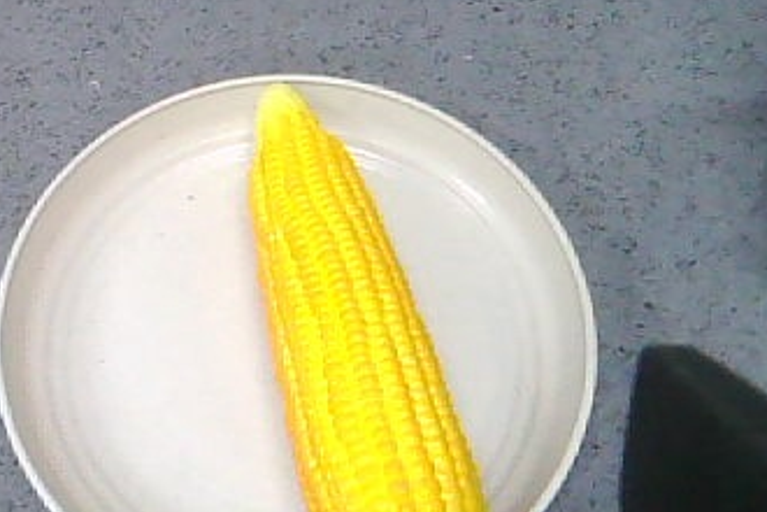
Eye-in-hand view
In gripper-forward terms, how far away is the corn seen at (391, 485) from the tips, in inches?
about 6.2 inches
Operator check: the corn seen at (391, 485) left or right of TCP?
right
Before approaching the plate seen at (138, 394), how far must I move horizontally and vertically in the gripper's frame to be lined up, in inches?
left: 1.5 inches, down: 5.7 inches
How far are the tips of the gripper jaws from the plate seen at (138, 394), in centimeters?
about 26.8 centimeters
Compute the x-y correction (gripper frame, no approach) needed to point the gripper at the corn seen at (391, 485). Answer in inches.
right: 1.5 inches, down: 5.1 inches
